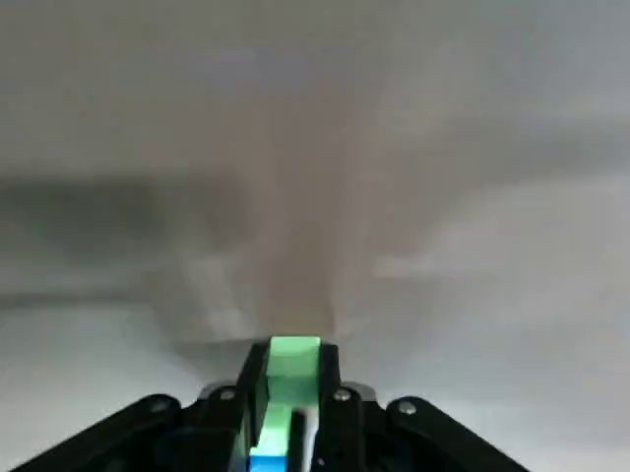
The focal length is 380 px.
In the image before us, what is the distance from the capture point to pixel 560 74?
0.333 feet

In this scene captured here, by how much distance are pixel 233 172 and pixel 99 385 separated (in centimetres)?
13.0

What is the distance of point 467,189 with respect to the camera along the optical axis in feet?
0.392

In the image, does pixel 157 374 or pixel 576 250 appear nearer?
pixel 576 250

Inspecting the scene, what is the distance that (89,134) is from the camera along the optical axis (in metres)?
0.117

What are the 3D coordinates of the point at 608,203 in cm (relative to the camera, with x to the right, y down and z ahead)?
(9.2, -1.2, 11.9)

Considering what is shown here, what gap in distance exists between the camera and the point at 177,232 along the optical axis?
13.3 cm

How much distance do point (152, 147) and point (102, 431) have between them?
80 mm

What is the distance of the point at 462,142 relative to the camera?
11.2 centimetres

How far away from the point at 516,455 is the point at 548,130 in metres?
0.162

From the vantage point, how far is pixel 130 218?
131 millimetres

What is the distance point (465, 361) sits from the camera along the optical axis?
0.156m

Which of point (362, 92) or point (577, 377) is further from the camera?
point (577, 377)

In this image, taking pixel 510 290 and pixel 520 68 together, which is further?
pixel 510 290

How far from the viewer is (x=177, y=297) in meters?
0.148

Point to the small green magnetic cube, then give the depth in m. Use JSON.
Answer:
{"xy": [293, 355], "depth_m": 0.147}

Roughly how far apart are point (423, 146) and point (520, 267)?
0.058 meters

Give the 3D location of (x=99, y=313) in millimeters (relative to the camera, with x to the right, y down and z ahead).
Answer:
(-88, 29, 154)
